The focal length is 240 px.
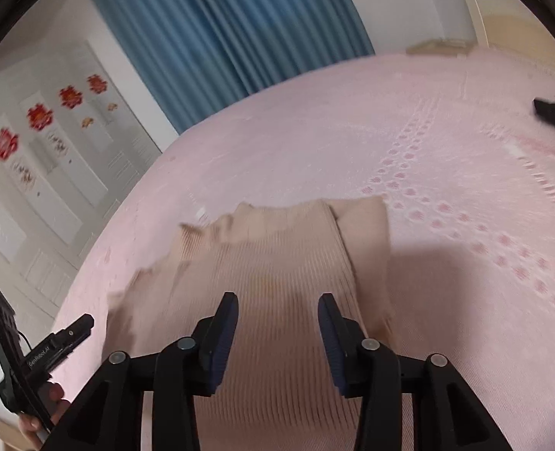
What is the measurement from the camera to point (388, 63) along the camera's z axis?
2.536 ft

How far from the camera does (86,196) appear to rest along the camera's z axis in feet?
4.444

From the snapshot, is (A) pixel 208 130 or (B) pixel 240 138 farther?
(A) pixel 208 130

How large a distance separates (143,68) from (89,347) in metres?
2.272

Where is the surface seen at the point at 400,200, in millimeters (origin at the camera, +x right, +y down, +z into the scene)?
(140, -30, 244)

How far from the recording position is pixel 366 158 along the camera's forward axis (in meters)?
0.327

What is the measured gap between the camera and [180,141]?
1228mm

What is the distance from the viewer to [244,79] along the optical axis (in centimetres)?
167.3

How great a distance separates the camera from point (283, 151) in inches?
18.22

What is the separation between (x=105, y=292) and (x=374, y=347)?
0.552 m

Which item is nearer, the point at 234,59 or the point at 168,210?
the point at 168,210

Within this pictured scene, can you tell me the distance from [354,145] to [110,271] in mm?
600

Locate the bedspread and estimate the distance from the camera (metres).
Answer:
(446, 170), 0.241 metres

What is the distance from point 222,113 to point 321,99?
78.3cm

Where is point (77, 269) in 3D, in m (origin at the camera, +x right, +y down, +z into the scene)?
(-1.353, 0.274, 1.149)

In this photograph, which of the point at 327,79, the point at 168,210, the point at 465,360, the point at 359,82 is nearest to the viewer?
the point at 465,360

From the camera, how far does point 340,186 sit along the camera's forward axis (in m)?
0.309

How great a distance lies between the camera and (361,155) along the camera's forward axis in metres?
0.340
